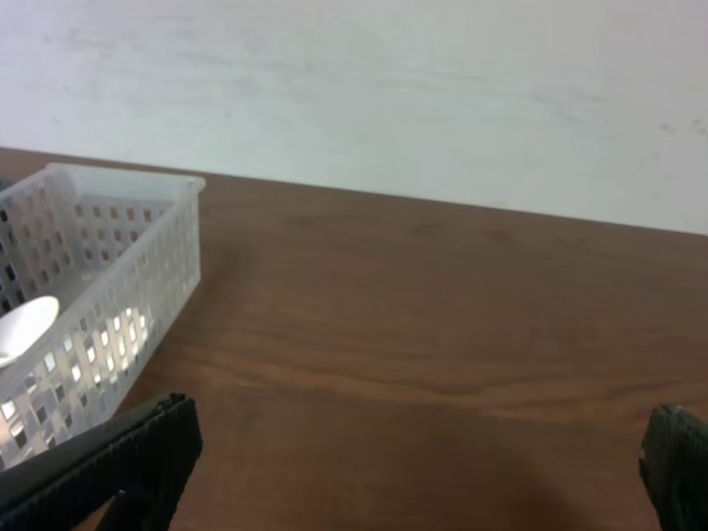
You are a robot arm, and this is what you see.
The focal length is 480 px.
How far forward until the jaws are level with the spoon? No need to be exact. 8 inches
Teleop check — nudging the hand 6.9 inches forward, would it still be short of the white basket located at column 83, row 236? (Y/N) Y
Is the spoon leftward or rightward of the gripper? Left
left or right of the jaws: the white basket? Left
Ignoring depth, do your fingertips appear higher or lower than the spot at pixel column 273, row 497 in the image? Higher
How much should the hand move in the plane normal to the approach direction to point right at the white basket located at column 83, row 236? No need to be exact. Left 11 inches / down 3 inches
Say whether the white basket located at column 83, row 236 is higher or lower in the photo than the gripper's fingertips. Higher
